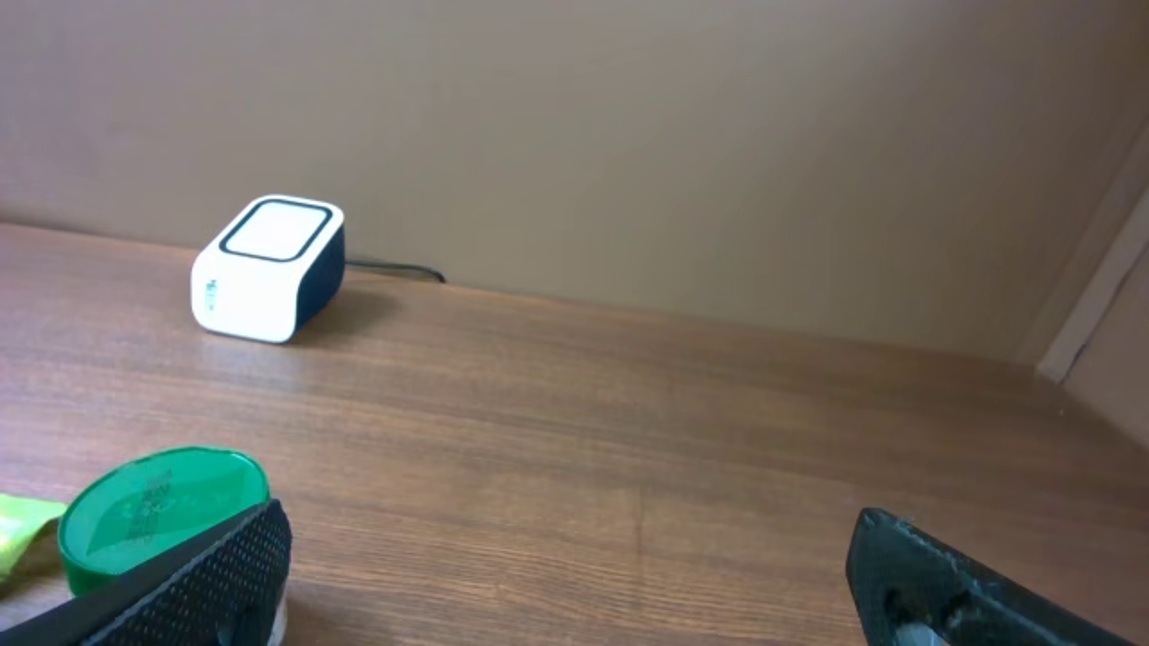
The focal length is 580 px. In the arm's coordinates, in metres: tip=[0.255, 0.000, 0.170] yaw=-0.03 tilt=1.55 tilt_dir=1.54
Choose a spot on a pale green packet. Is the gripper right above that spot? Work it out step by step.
Pale green packet: pixel (38, 517)
Spot straight below the gripper: below the image
Offset right in the image ≈ -0.229 m
Offset up in the image ≈ 0.132 m
Image right, in the arm's axes = (cos(yaw), sin(yaw)) = (cos(-0.03), sin(-0.03)) = (1.000, -0.030)
Image up, in the arm's axes = (-sin(yaw), cos(yaw)) = (0.030, 1.000)
Move = offset right × image right + offset up × image up = -0.229 × (1.000, -0.030) + 0.132 × (0.030, 1.000) = (-0.225, 0.139) m
Target = tip + move = (0.255, 0.000) + (-0.225, 0.139) = (0.030, 0.139) m
Distance to move = √((-0.225)² + 0.139²) = 0.264 m
Lined up (within 0.02 m)? 0.264 ≥ 0.02, so no
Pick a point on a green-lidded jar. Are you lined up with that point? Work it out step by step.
Green-lidded jar: pixel (185, 487)
Spot straight below the gripper: below the image
Offset right in the image ≈ -0.135 m
Offset up in the image ≈ 0.100 m
Image right, in the arm's axes = (cos(yaw), sin(yaw)) = (cos(-0.03), sin(-0.03)) = (1.000, -0.030)
Image up, in the arm's axes = (-sin(yaw), cos(yaw)) = (0.030, 1.000)
Move = offset right × image right + offset up × image up = -0.135 × (1.000, -0.030) + 0.100 × (0.030, 1.000) = (-0.132, 0.104) m
Target = tip + move = (0.255, 0.000) + (-0.132, 0.104) = (0.123, 0.104) m
Distance to move = √((-0.132)² + 0.104²) = 0.168 m
Lined up (within 0.02 m)? 0.168 ≥ 0.02, so no
